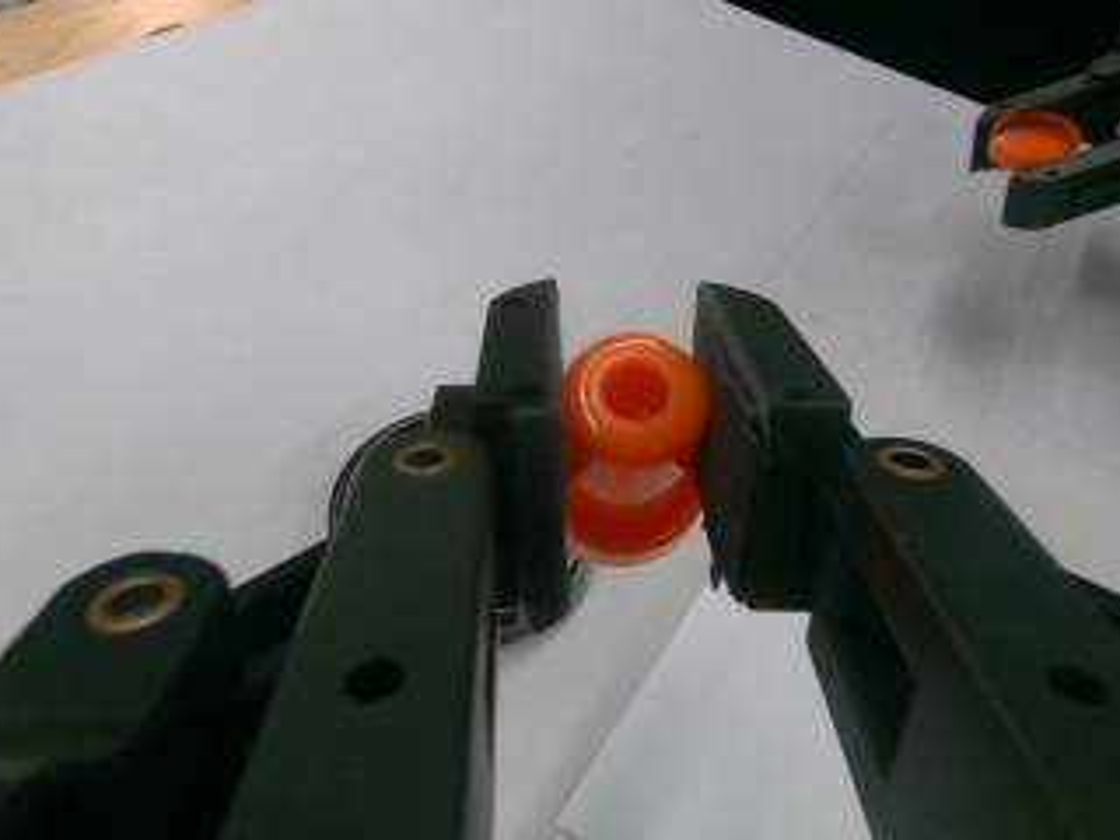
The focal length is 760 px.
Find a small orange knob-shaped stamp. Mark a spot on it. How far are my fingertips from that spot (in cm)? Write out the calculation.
Where the fingertips would meet: pixel (607, 387), depth ≈ 10.8 cm
Small orange knob-shaped stamp: pixel (631, 379), depth ≈ 10.1 cm
Ahead = object depth − fingertip depth = 10.1 − 10.8 = -0.7 cm
Right of the fingertips ≈ 0.3 cm
Down from the fingertips ≈ -0.1 cm
Distance = √(ahead² + right² + down²) = √((-0.7)² + 0.3² + (-0.1)²) = 0.8 cm
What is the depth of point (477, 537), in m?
0.065
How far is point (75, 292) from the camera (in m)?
0.238
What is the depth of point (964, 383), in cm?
27.9
